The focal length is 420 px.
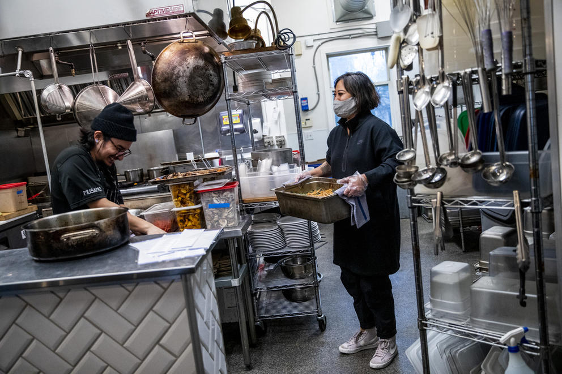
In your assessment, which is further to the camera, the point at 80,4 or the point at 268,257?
the point at 268,257

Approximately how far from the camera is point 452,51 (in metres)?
1.57

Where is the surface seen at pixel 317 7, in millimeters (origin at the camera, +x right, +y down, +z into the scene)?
(549, -2707, 6262)

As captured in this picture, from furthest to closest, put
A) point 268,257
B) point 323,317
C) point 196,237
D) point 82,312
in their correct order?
point 268,257 > point 323,317 > point 196,237 > point 82,312

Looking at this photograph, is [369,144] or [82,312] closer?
[82,312]

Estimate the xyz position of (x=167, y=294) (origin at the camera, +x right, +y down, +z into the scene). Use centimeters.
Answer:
(-39, 37, 141)

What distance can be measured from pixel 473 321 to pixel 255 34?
220cm

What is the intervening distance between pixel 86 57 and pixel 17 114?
1.44 meters

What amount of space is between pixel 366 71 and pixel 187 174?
4.72m

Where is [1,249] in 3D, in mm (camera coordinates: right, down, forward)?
(-2339, 521, 3486)

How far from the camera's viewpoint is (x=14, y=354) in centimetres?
146

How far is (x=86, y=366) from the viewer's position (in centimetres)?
146

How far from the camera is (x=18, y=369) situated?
147 cm

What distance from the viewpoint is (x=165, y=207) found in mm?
2725

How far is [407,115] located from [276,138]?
4328mm

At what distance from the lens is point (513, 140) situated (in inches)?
64.5

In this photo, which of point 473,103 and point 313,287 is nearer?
point 473,103

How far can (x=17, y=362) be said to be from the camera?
1.47 metres

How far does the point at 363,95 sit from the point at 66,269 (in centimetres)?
175

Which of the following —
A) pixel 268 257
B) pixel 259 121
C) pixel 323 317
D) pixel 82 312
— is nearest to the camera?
pixel 82 312

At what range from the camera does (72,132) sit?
5.46 meters

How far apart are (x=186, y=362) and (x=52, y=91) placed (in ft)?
10.4

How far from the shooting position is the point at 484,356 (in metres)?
1.86
